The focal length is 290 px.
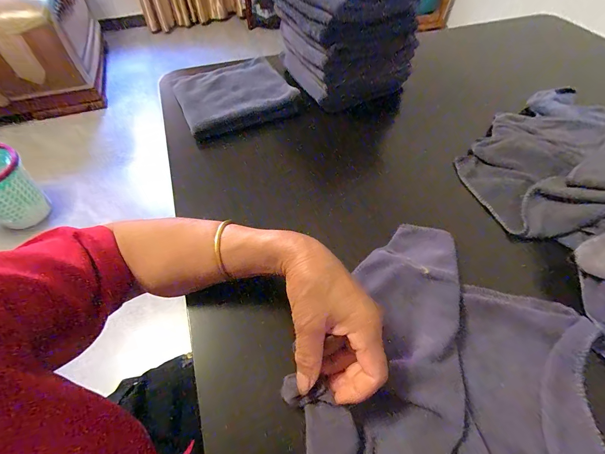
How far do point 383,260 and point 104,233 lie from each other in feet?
0.929

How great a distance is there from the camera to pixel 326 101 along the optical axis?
509 mm

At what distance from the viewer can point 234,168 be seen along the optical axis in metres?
0.552

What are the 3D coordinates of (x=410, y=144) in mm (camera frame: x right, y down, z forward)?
(411, -312, 1114)

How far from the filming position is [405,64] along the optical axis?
511 mm

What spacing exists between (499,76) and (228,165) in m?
0.913

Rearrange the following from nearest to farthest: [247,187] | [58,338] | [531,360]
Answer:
[58,338]
[531,360]
[247,187]

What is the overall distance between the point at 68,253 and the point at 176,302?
94.0cm

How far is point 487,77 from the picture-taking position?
3.032 ft

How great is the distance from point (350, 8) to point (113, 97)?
2.104m

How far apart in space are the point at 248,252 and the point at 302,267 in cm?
5.7

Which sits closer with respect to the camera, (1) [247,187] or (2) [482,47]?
(1) [247,187]

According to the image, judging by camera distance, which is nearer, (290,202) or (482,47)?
(290,202)

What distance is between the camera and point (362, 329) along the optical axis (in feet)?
0.718

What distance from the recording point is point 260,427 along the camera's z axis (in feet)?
1.229

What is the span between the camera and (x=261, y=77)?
20.76 inches

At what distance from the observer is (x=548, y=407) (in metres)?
0.252

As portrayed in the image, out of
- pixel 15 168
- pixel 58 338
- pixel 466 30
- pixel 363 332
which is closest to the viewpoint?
pixel 363 332

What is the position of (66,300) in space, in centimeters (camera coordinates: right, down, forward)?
(-19.6, 6.1, 24.4)

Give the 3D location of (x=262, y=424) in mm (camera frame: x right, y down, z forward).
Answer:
(-52, 252, 376)

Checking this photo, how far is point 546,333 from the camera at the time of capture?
0.940ft

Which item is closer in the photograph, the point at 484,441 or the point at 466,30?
the point at 484,441
